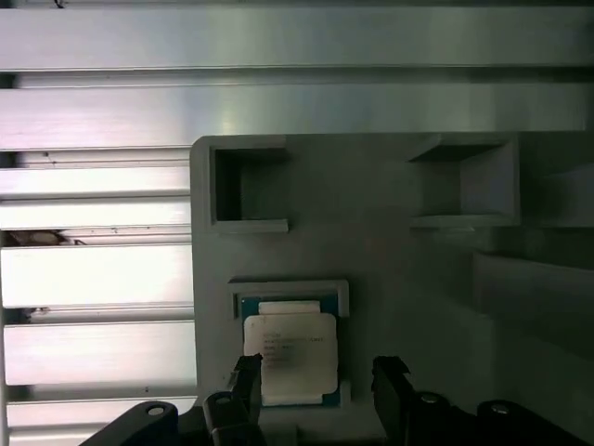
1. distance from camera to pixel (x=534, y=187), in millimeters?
Approximately 185mm.
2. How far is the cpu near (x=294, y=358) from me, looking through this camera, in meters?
Roughly 0.169m from the viewpoint.
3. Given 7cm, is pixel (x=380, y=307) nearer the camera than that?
no
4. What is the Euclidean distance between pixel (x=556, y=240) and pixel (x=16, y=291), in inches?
Looks like 10.9in.
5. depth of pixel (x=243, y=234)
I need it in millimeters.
The camera is 181mm from pixel (x=243, y=234).
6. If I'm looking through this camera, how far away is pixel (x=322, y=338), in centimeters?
16.9cm, roughly.
